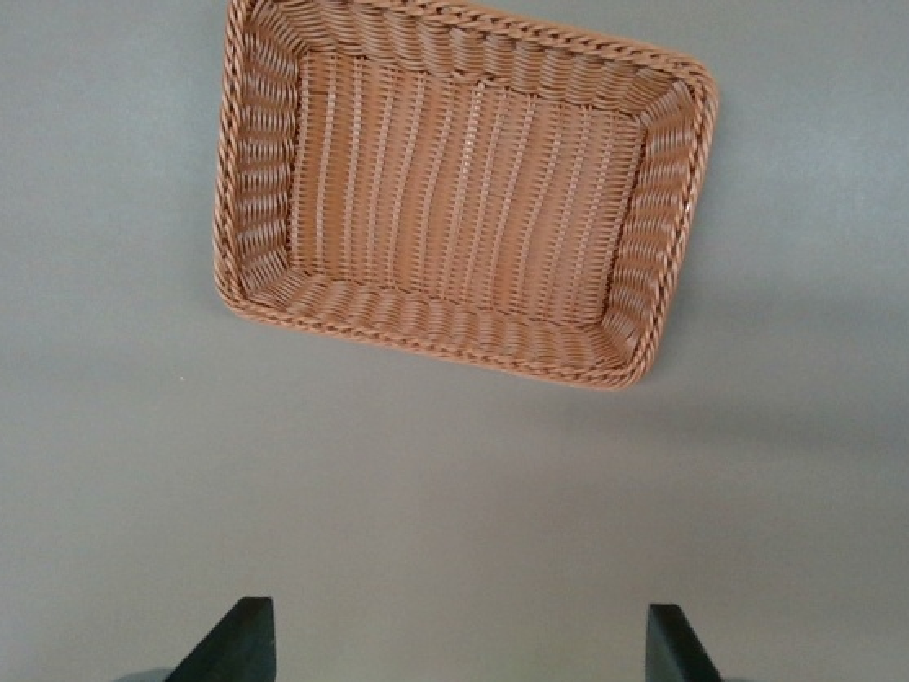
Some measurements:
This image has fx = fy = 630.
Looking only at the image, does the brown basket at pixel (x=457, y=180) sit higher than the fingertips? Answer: Yes.
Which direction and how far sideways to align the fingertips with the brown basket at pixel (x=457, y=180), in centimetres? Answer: Left 2.5 centimetres.
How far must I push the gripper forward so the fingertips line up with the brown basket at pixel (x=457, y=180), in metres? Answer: Roughly 0.365 metres.
